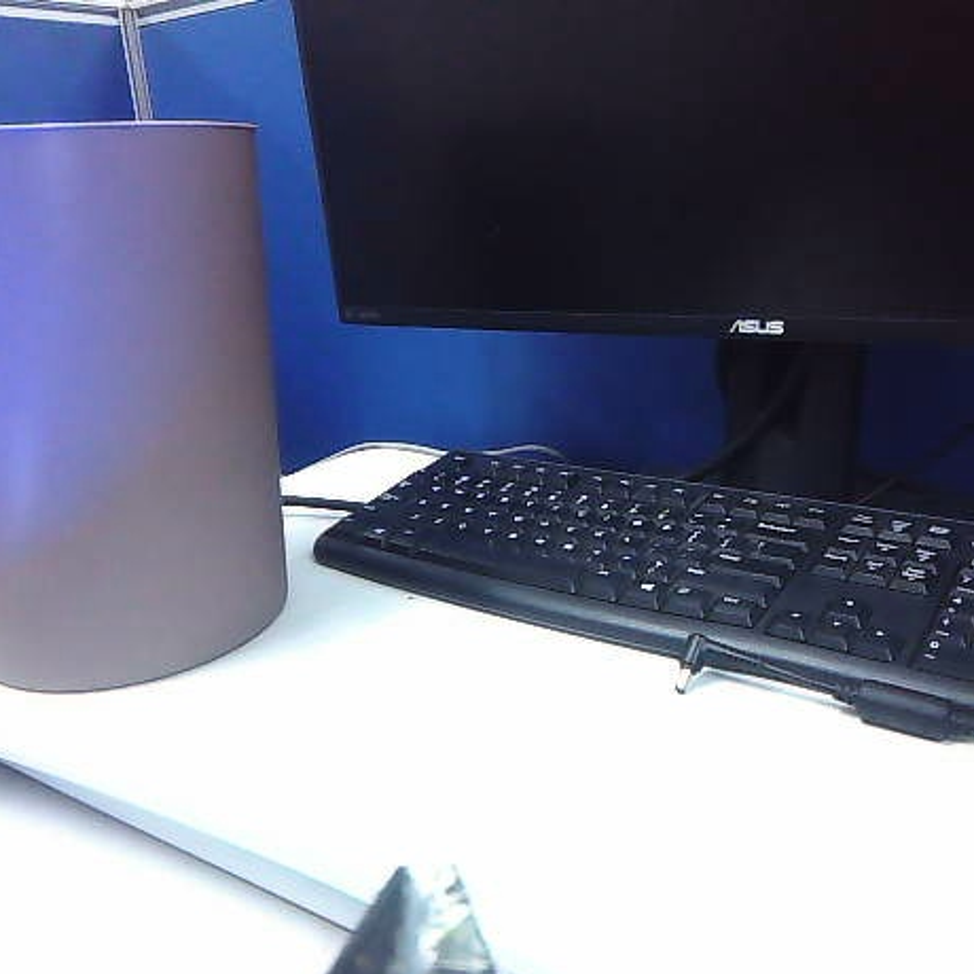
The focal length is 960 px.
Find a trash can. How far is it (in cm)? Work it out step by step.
Position in the image: (98, 401)
Opposite edges: (36, 125), (77, 691)
Span in the image = √((77 - 36)² + (691 - 125)²) = 567 px
Actual span ≈ 25.5 cm
Distance = focal length · actual span / span in the image = 960 · 25.5 / 567 = 43.2 cm
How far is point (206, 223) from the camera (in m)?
0.430
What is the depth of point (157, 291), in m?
0.420
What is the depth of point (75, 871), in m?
0.408
